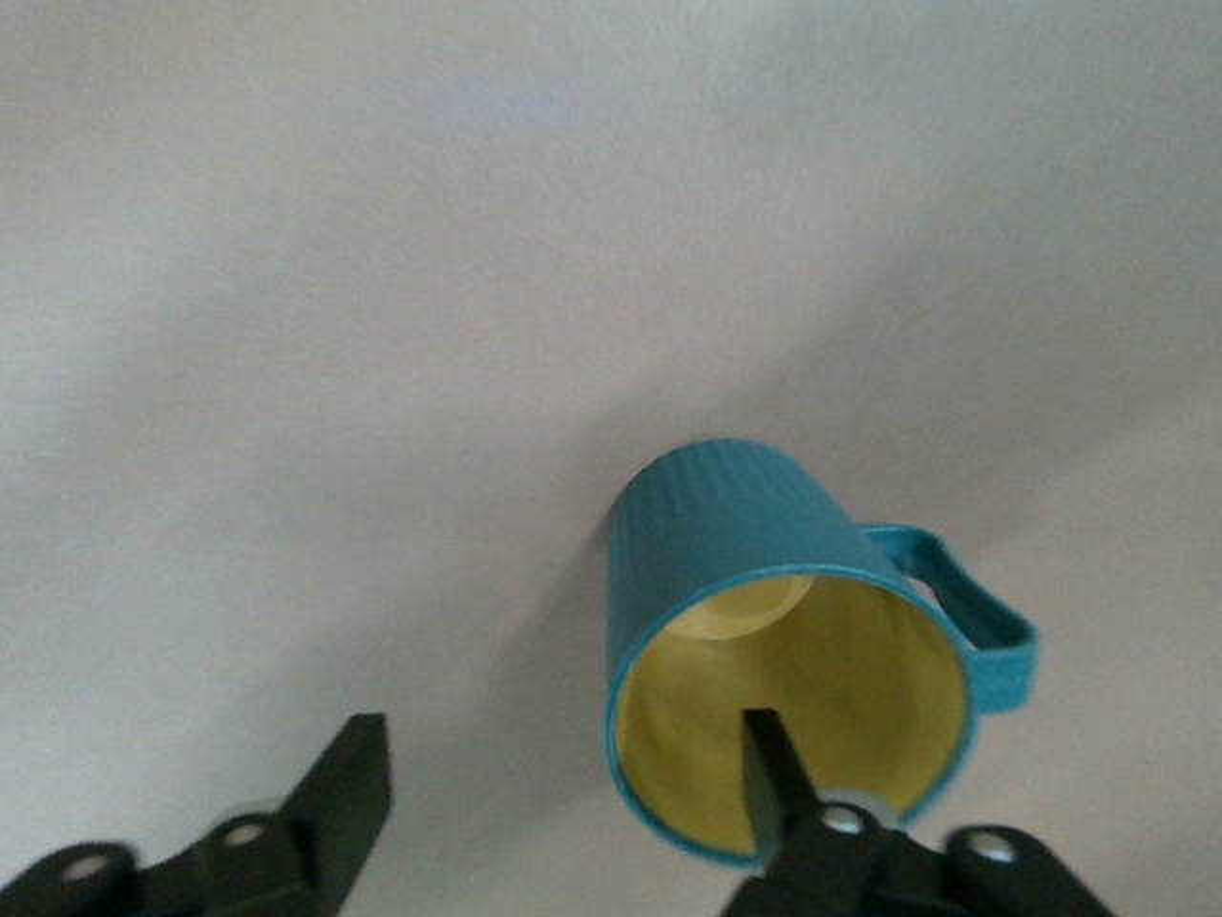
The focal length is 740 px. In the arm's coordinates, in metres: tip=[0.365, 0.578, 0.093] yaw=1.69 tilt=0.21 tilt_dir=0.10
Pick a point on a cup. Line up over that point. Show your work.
Cup: at (787, 606)
Going straight down, the gripper lands at: (581, 555)
Error right in the image ≈ 0.069 m
Error up in the image ≈ -0.015 m
Image right, in the arm's axes = (cos(yaw), sin(yaw)) = (cos(1.69), sin(1.69)) = (-0.119, 0.993)
Image up, in the arm's axes = (-sin(yaw), cos(yaw)) = (-0.993, -0.119)
Move = error right * image right + error up * image up = 0.069 * (-0.119, 0.993) + (-0.015) * (-0.993, -0.119) = (0.007, 0.070) m
Goal = tip + move = (0.365, 0.578) + (0.007, 0.070) = (0.372, 0.648) m
Length of the move = sqrt(0.007^2 + 0.070^2) = 0.070 m
Lined up already (within 0.02 m)? 0.070 >= 0.02, so no
